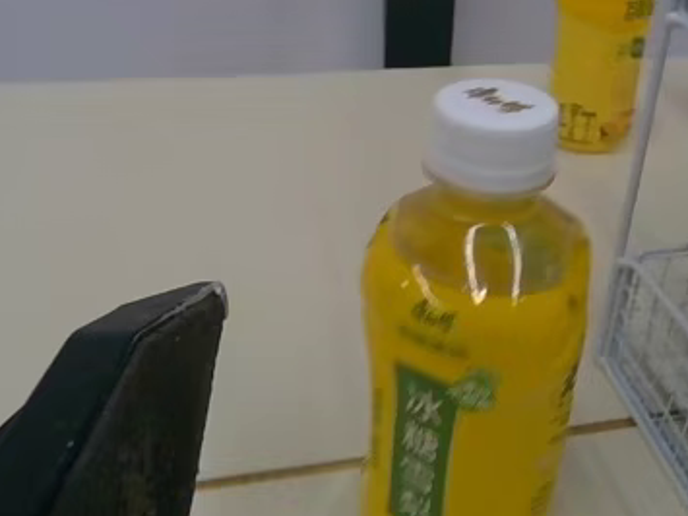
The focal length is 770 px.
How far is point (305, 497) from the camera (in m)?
0.268
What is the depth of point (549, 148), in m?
0.172
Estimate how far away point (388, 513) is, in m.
0.218
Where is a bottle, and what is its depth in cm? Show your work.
Location: (471, 348)
Edge pixels: (367, 341), (584, 341)
Apparent size = 584 - 367 = 217 px
Physical size: about 5.4 cm
Distance from the camera = focal length * physical size / apparent size = 770 * 5.4 / 217 = 19.2 cm
